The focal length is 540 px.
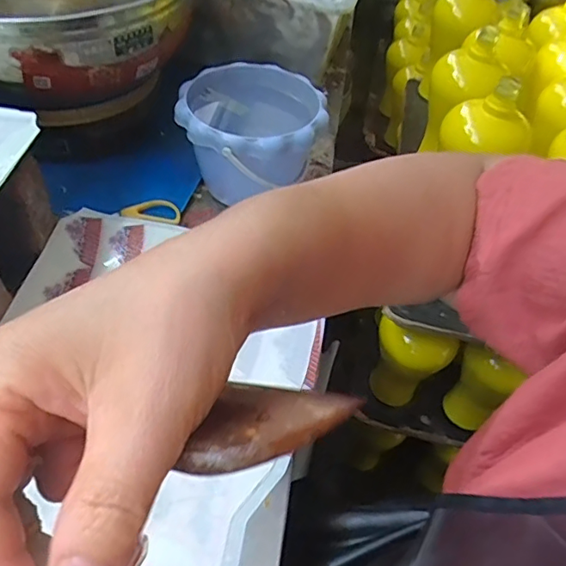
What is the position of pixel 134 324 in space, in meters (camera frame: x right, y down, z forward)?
(-0.045, 0.013, 0.165)

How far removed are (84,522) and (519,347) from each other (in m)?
0.239

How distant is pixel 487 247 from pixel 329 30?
531 millimetres

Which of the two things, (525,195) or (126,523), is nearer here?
(126,523)

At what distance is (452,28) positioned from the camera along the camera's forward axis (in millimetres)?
902

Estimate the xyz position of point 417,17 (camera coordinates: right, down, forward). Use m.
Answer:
(0.348, -0.686, 1.400)

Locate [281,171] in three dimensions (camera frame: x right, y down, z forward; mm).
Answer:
(-1, -116, 565)

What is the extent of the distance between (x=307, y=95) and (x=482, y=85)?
0.275 meters

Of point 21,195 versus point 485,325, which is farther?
point 21,195

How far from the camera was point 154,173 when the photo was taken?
657 mm

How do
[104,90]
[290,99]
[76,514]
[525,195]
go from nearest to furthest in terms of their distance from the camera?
[76,514] → [525,195] → [104,90] → [290,99]

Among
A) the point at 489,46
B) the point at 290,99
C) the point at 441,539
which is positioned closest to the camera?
the point at 441,539

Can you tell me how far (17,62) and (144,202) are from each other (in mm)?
178

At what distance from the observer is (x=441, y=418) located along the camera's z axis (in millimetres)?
813

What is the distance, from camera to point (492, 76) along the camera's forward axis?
2.346 feet

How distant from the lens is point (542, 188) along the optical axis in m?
0.280

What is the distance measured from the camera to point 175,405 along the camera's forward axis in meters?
0.160

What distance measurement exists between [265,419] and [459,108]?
0.597 meters

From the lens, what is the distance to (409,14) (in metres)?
1.492

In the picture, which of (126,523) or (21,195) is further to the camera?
(21,195)

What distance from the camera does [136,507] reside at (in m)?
0.151

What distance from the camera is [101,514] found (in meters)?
0.148

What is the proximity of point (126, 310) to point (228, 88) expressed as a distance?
1.687ft
